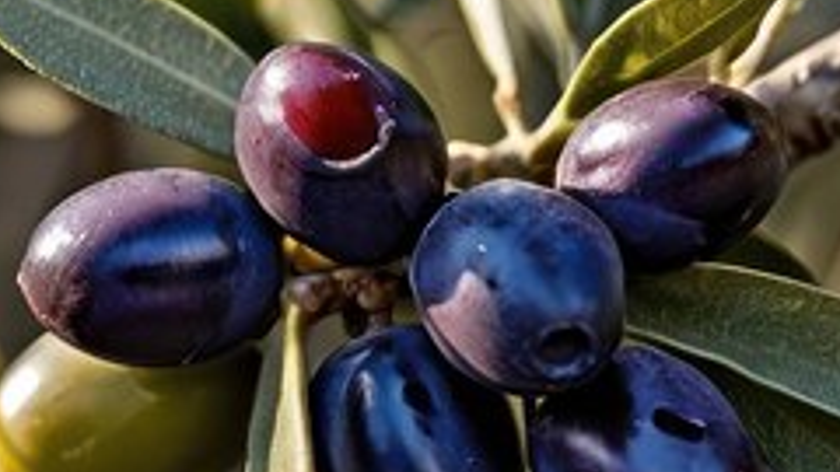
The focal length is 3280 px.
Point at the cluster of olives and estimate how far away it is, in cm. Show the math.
Position in the image: (407, 386)
Endpoints: (36, 316), (729, 407)
Span in the image = √((729 - 36)² + (407 - 316)²) = 699 px
Actual span ≈ 4.9 cm
Distance = focal length × actual span / span in the image = 3280 × 4.9 / 699 = 23.0 cm
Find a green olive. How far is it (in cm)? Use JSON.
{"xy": [113, 435], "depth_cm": 24.9}
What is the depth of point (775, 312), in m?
0.233
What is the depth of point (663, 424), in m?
0.225
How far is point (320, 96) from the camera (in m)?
0.227
